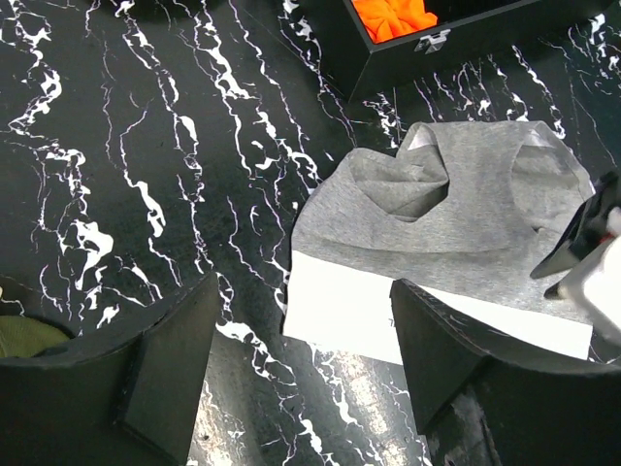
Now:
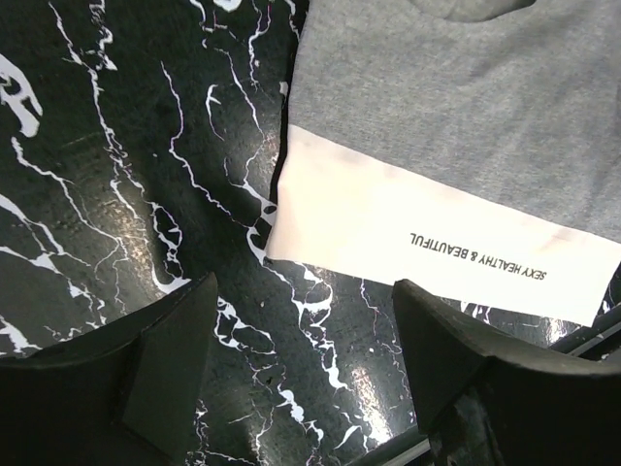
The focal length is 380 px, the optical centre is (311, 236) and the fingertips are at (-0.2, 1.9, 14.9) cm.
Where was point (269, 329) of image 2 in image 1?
[291, 364]
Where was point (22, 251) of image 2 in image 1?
[142, 301]
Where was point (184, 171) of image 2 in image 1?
[236, 253]
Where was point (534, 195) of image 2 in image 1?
[484, 286]
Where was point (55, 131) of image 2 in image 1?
[170, 233]
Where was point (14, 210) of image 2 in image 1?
[142, 276]
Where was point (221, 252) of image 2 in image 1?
[257, 305]
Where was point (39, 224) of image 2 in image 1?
[153, 285]
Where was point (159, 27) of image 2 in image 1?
[227, 180]
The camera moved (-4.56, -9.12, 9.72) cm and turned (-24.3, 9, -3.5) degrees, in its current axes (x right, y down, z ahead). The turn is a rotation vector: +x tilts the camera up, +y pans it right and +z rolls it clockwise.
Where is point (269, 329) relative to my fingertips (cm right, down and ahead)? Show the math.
Match in image 1: (291, 364)
Lens distortion: small
Without the rotation = (291, 364) rotated by (24.3, -9, 3.5) degrees = (229, 196)
Disparity in y = 196 - 329 = -133 px
Pixels from centre = 196 - 236 = -40 px
Depth = (focal length * move down - pixels from centre * move ahead) / disparity = (380 * (-9.12) - (-40) * 9.72) / (-133) = (-3465.6 - (-388.8)) / (-133) = -3076.8 / (-133) = 23.1 cm
Right of the camera = (x - centre x) * depth / focal length = (269 - 311) * 23.1 / 380 = -2.6 cm
Down from the camera = (y - centre y) * depth / focal length = (329 - 236) * 23.1 / 380 = 5.7 cm
From the fingertips = (right, down, depth) - fingertips = (-2.6, 5.7, 23.1) - (-0.2, 1.9, 14.9) = (-2.4, 3.8, 8.2) cm
Between the fingers? no
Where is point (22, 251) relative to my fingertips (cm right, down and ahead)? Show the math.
Match in image 1: (142, 301)
Lens distortion: small
Without the rotation = (142, 301) rotated by (24.3, -9, 3.5) degrees = (59, 121)
Disparity in y = 121 - 251 = -130 px
Pixels from centre = 121 - 236 = -115 px
Depth = (focal length * move down - pixels from centre * move ahead) / disparity = (380 * (-9.12) - (-115) * 9.72) / (-130) = (-3465.6 - (-1117.8)) / (-130) = -2347.8 / (-130) = 18.1 cm
Right of the camera: about -14.0 cm
Down from the camera: about 0.7 cm
From the fingertips = (right, down, depth) - fingertips = (-14.0, 0.7, 18.1) - (-0.2, 1.9, 14.9) = (-13.8, -1.2, 3.2) cm
Between the fingers? no
